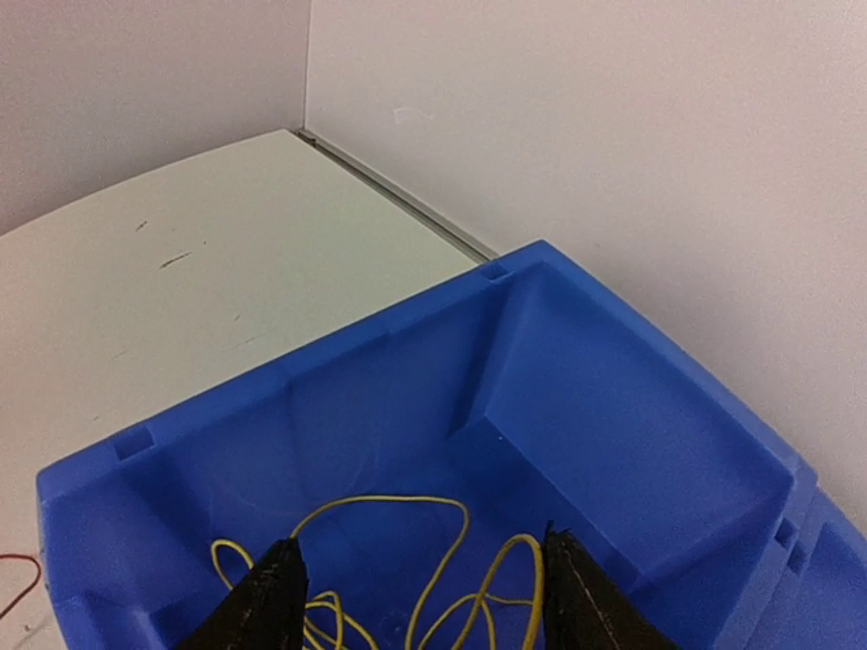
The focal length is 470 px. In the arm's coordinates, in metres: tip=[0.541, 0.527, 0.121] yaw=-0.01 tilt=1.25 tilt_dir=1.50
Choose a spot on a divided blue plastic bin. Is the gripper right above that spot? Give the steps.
Divided blue plastic bin: at (510, 392)
Going straight down, the gripper lands at: (380, 627)
Error right in the picture ~ 0.058 m
Error up in the picture ~ 0.111 m
Picture right, in the arm's axes = (cos(yaw), sin(yaw)) = (cos(-0.01), sin(-0.01)) = (1.000, -0.010)
Picture up, in the arm's axes = (-sin(yaw), cos(yaw)) = (0.010, 1.000)
Move = error right * picture right + error up * picture up = 0.058 * (1.000, -0.010) + 0.111 * (0.010, 1.000) = (0.059, 0.110) m
New position = tip + move = (0.541, 0.527) + (0.059, 0.110) = (0.600, 0.637) m
Length of the move = sqrt(0.059**2 + 0.110**2) = 0.125 m
Lined up (within 0.02 m)? 0.125 >= 0.02, so no
